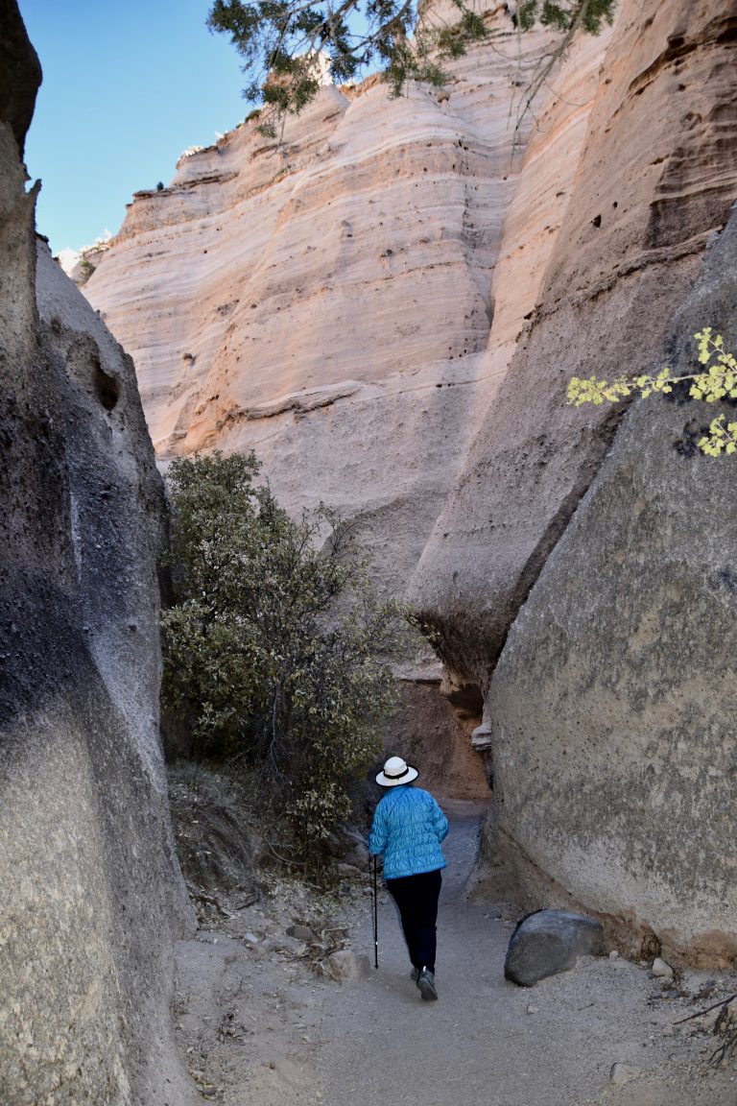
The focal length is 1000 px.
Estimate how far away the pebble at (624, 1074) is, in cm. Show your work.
Edges: (609, 1073), (640, 1073)
Actual size: about 16.6 cm
Size in pixels = 640 - 609 = 31 px
Depth = focal length * actual size / size in pixels = 1000 * 16.6 / 31 = 535.5 cm
